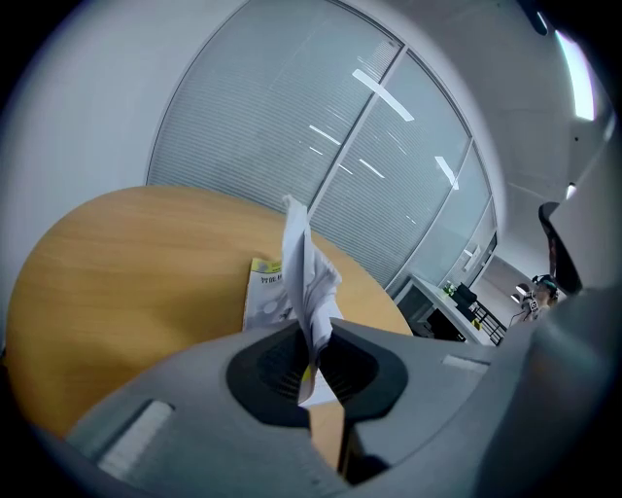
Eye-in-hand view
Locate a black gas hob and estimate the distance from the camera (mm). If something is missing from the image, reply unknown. unknown
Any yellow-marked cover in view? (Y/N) Y
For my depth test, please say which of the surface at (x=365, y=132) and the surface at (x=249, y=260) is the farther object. surface at (x=365, y=132)
